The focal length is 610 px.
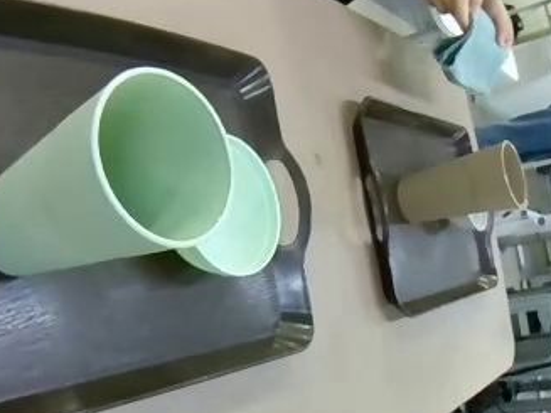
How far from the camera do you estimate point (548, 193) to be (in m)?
3.308

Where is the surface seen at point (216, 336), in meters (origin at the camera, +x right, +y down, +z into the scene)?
(-0.050, 0.107, 0.502)

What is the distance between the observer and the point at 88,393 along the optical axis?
384mm

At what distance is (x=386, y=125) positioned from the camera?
847mm

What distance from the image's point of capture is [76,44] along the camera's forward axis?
452 mm

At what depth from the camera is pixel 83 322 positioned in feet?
1.338

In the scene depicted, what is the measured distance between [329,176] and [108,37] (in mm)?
321

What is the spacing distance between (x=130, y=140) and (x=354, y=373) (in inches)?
16.60

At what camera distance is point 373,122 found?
81.3 cm

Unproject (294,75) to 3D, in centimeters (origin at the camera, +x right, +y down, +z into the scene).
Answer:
(1.9, -15.0, 68.9)

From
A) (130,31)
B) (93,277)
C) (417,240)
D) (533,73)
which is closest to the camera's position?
(93,277)

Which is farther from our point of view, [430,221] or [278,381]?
[430,221]

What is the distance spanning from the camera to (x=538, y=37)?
142.30 inches

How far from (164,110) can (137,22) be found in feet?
0.780

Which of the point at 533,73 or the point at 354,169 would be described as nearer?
the point at 354,169

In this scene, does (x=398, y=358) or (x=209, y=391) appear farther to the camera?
(x=398, y=358)

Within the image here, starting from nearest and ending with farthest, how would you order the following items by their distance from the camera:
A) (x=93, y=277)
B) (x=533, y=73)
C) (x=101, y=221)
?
(x=101, y=221)
(x=93, y=277)
(x=533, y=73)

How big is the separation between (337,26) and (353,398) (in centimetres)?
47.9

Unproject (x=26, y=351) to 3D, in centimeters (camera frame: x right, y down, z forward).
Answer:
(-16.3, 8.9, 36.7)

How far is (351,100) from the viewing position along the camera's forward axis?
0.784 m

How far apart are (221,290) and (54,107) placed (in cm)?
20.8

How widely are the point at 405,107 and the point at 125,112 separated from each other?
66.0 centimetres

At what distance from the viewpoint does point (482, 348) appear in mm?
964
